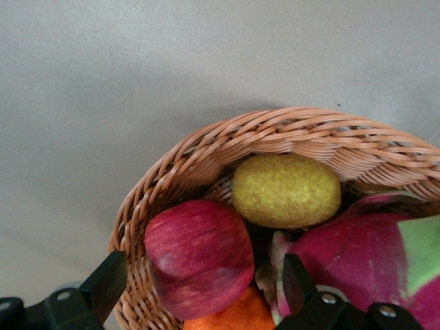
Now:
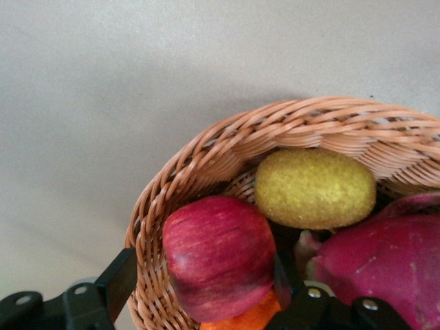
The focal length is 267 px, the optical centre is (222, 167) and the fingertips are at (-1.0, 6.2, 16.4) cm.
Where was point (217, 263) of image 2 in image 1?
[194, 263]
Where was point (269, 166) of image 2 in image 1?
[245, 170]
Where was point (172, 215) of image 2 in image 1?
[153, 219]
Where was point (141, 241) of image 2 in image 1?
[125, 245]
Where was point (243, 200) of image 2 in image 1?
[223, 203]
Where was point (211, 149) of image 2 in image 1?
[191, 156]
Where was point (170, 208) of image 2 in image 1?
[153, 212]
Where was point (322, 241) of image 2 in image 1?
[293, 241]
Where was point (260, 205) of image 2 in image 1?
[237, 207]
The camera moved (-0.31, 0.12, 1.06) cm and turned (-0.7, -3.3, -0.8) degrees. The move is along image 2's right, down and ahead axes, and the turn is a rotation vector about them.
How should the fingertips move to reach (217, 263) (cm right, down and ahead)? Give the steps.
Same point in image 1: (194, 263)
Lens distortion: small
With the camera's turn undone = (194, 263) rotated by (0.7, 3.3, 0.8) degrees = (208, 259)
Disparity in x = 208 - 217 = -9 px, too small to triangulate
Depth ≈ 13.5 cm
Right of the camera = (x - centre x) * depth / focal length = (217 - 222) * 13.5 / 267 = -0.3 cm
Down from the camera = (y - centre y) * depth / focal length = (263 - 167) * 13.5 / 267 = 4.9 cm
From the fingertips = (right, down, depth) - fingertips = (-0.3, 4.9, 13.5) - (-1.0, 6.2, 16.4) = (0.7, -1.3, -2.9) cm
Between the fingers? maybe
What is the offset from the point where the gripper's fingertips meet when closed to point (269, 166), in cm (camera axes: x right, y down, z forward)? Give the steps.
Same point in image 1: (245, 170)
Lens distortion: small
With the camera's turn undone = (245, 170) rotated by (0.7, 3.3, 0.8) degrees = (261, 167)
Disparity in x = 261 - 269 = -8 px, too small to triangulate
Depth ≈ 15.0 cm
Right of the camera = (x - centre x) * depth / focal length = (269 - 222) * 15.0 / 267 = 2.6 cm
Down from the camera = (y - centre y) * depth / focal length = (166 - 167) * 15.0 / 267 = -0.1 cm
From the fingertips = (right, down, depth) - fingertips = (2.6, -0.1, 15.0) - (-1.0, 6.2, 16.4) = (3.6, -6.3, -1.4) cm
Between the fingers? no
